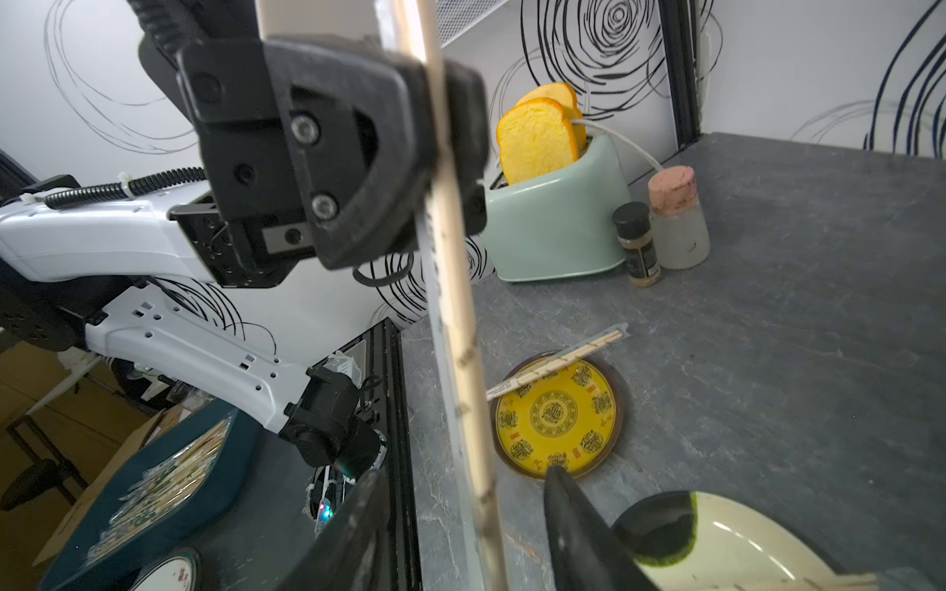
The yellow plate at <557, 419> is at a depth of 37.2 cm.
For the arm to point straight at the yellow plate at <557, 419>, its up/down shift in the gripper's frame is 19.7 cm down.
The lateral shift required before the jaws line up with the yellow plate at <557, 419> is 10.3 cm right.
